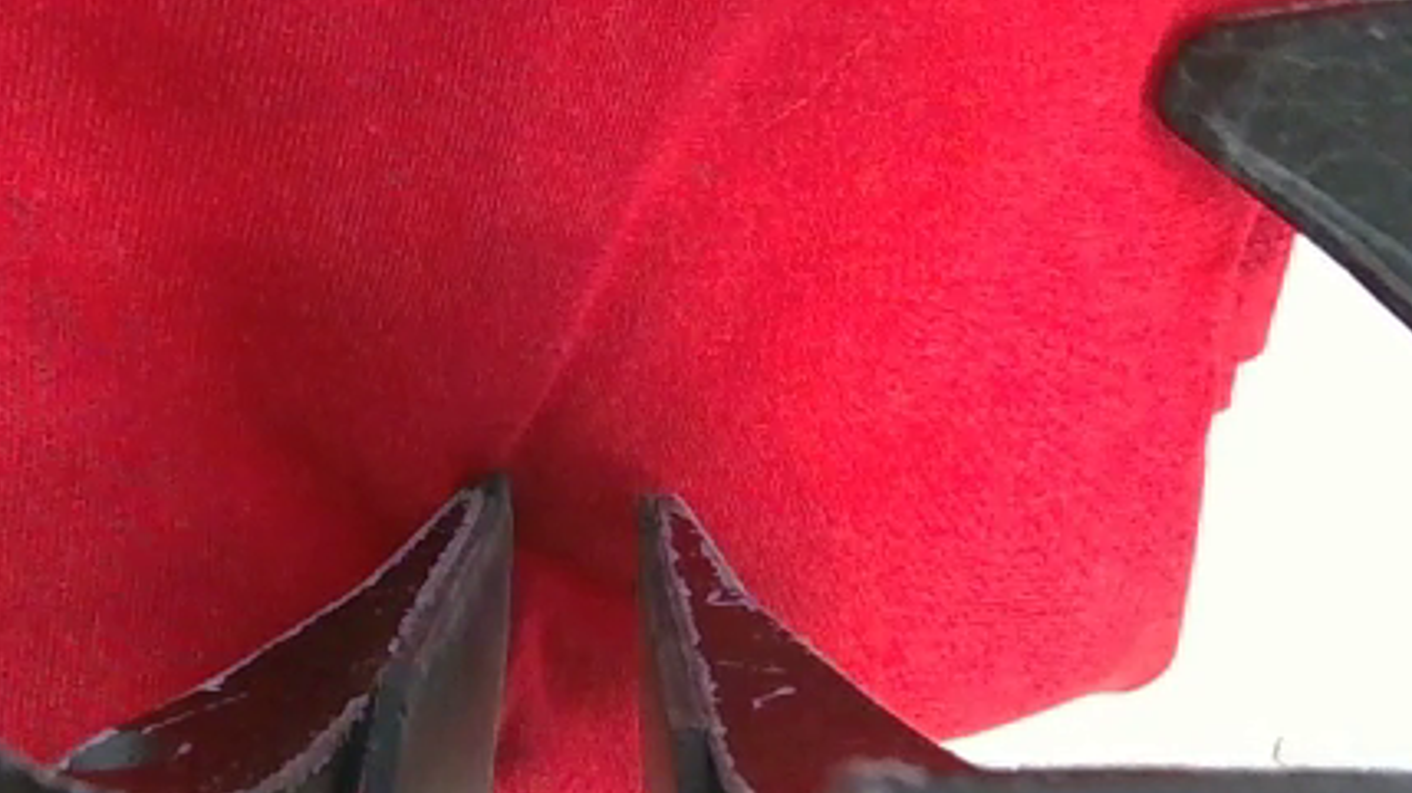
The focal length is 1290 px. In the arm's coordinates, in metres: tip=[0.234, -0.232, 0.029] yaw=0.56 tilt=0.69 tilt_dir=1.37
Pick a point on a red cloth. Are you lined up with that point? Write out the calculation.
Red cloth: at (235, 57)
Where the gripper would land if lowered straight down: (553, 501)
Gap right in the image ~ -0.031 m
Gap up in the image ~ 0.054 m
Image right, in the arm's axes = (cos(yaw), sin(yaw)) = (cos(0.56), sin(0.56)) = (0.847, 0.531)
Image up, in the arm's axes = (-sin(yaw), cos(yaw)) = (-0.531, 0.847)
Move = gap right * image right + gap up * image up = -0.031 * (0.847, 0.531) + 0.054 * (-0.531, 0.847) = (-0.055, 0.029) m
New position = tip + move = (0.234, -0.232) + (-0.055, 0.029) = (0.179, -0.203) m
Length of the move = sqrt((-0.055)**2 + 0.029**2) = 0.062 m
Lined up (within 0.02 m)? 0.062 >= 0.02, so no
